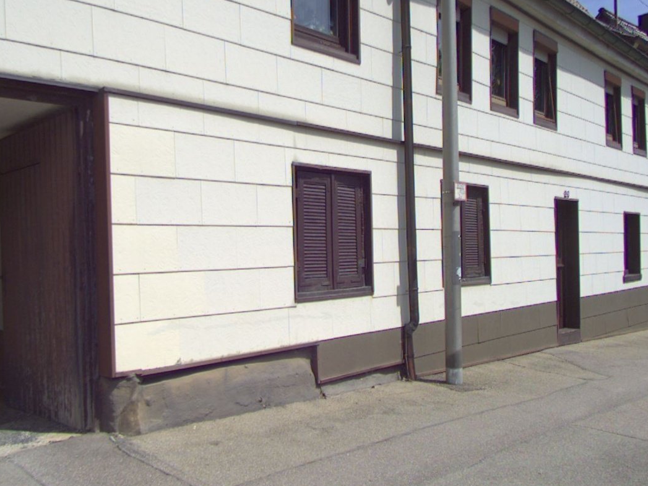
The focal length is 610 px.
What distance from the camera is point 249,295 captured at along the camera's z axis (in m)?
5.24

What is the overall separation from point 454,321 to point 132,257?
3768 mm

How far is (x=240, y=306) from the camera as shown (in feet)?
16.9

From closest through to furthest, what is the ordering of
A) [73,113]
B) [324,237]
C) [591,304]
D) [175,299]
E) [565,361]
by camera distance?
1. [73,113]
2. [175,299]
3. [324,237]
4. [565,361]
5. [591,304]

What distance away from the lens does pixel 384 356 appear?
21.7 ft

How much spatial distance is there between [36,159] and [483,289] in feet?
19.0

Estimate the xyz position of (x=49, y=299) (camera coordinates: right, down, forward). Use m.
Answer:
(-2.18, 0.43, 4.65)

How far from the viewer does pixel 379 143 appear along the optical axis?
6.67 metres

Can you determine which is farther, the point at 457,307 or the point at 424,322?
the point at 457,307

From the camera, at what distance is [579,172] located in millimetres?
10689

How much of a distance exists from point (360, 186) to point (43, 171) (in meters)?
3.19

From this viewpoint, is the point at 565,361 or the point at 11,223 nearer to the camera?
the point at 11,223

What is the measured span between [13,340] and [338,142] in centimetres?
352

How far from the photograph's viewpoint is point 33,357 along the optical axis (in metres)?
4.82

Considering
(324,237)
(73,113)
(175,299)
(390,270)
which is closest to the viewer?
(73,113)

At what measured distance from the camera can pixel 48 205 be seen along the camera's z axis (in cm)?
458

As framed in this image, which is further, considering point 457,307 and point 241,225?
point 457,307

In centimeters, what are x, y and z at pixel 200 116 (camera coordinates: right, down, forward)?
(-100, -98, 491)

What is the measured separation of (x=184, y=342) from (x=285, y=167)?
1837 mm

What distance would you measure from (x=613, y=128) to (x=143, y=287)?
11.1 metres

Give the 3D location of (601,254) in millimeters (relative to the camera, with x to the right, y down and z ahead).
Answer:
(4784, 207, 11432)

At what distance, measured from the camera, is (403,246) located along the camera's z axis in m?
7.00

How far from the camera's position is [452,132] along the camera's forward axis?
6.83 meters
